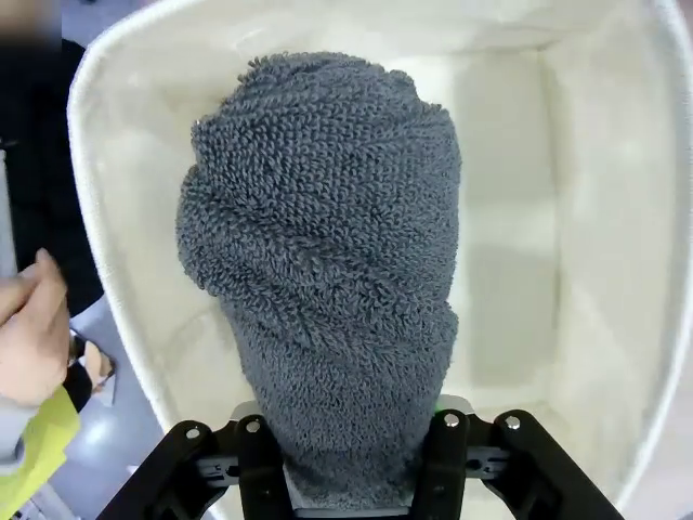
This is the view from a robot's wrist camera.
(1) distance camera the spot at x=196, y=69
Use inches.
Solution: 6.1 inches
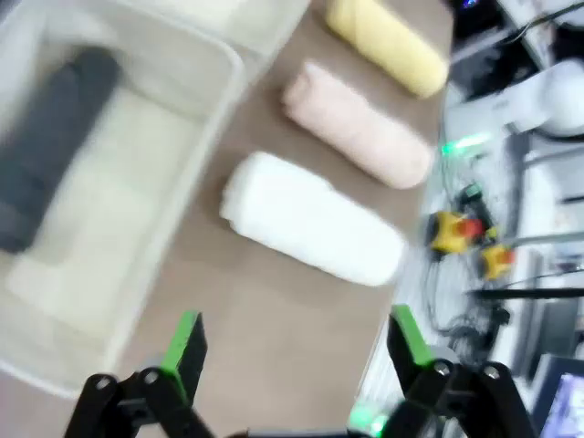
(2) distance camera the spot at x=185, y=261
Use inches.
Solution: 13.1 inches
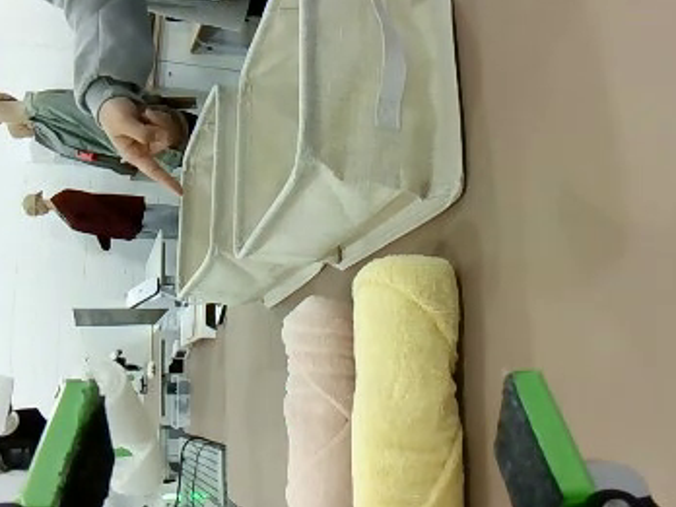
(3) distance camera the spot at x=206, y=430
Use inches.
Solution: 98.2 inches
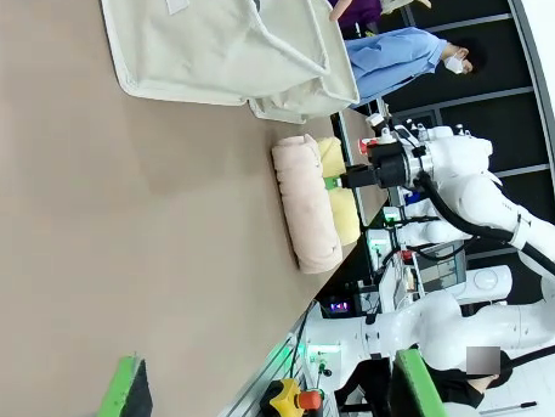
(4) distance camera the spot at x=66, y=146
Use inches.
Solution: 11.6 inches
